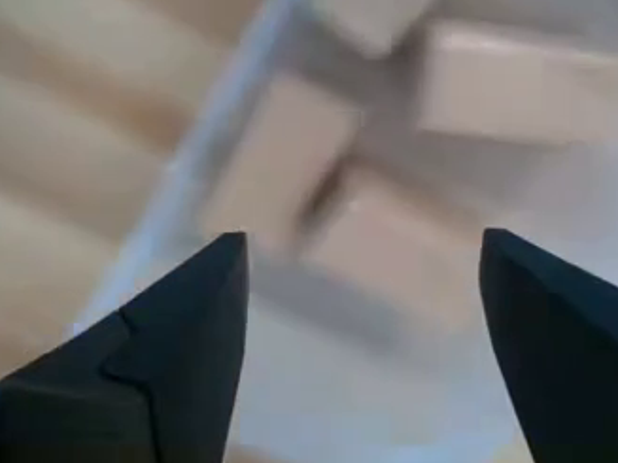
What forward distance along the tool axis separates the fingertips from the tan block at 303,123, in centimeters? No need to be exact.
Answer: Around 9 cm to go.
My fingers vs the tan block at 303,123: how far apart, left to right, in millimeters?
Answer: Should be 14 mm to the left.
